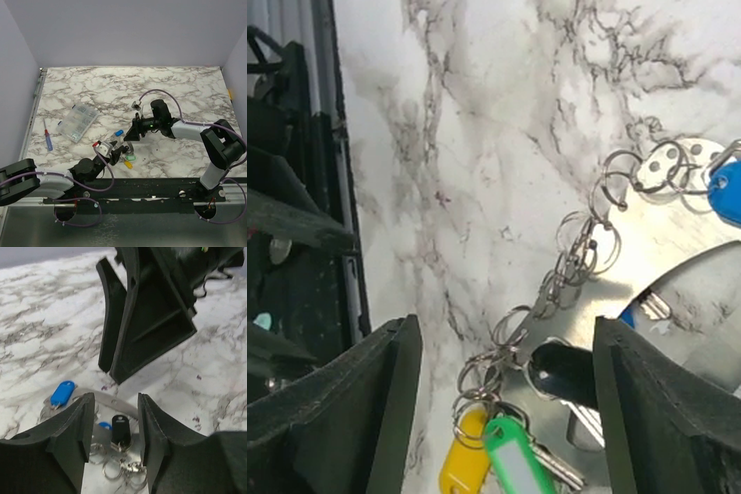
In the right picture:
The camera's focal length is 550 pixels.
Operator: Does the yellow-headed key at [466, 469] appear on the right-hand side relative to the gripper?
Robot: nope
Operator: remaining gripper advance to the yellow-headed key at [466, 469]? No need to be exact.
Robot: 1 cm from the fingertips.
